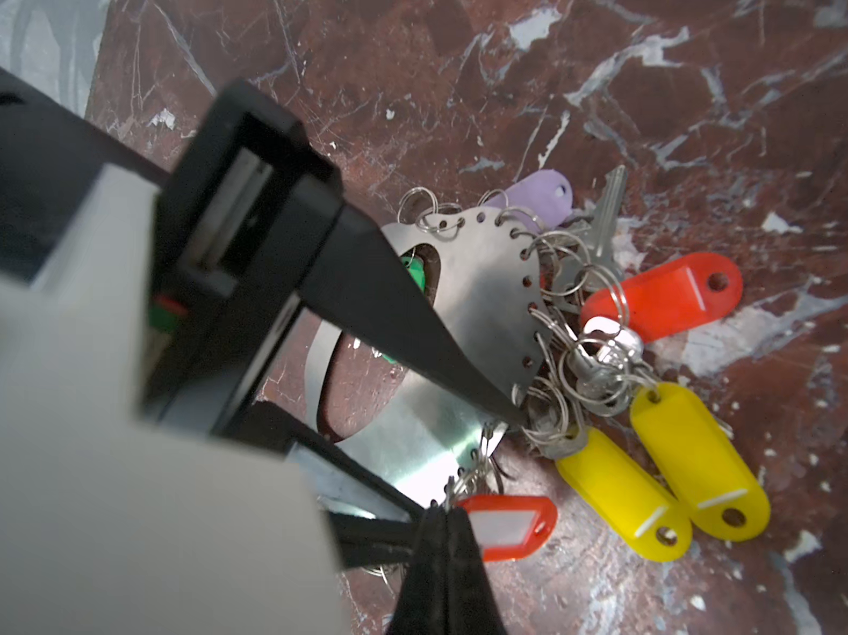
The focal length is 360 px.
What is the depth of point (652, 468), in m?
0.126
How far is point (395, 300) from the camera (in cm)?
8.0
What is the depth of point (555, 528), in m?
0.140
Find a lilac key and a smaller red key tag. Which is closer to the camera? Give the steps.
Lilac key: at (541, 193), depth ~ 15.0 cm
Smaller red key tag: at (513, 522), depth ~ 12.5 cm
Comparison: 12.5 < 15.0
Answer: smaller red key tag
